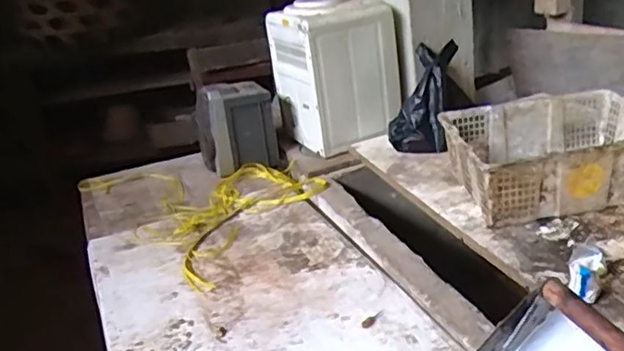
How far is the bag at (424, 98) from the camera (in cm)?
170.3
